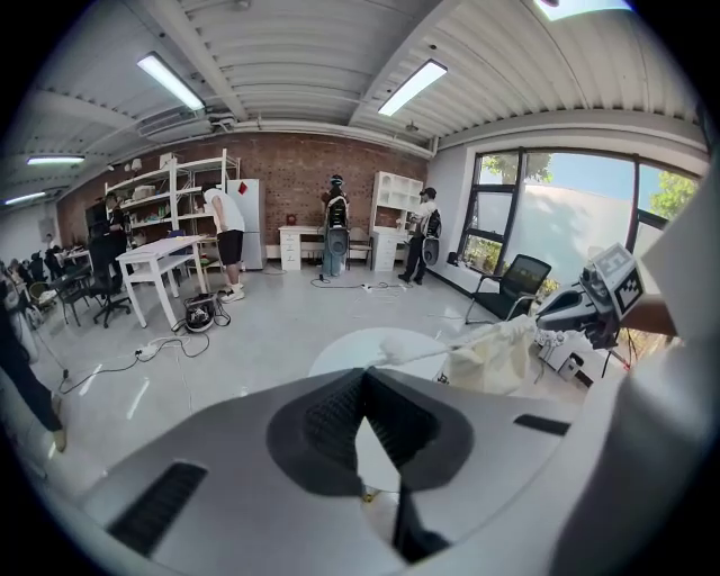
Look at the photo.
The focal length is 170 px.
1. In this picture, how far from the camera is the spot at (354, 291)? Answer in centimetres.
Roughly 232.6 cm.
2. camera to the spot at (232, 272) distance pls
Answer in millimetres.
That's 1694 mm.
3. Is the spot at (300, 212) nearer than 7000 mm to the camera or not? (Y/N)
Y.
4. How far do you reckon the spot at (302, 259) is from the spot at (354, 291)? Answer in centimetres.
I get 163.7 cm.
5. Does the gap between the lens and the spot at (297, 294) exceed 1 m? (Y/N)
Y.
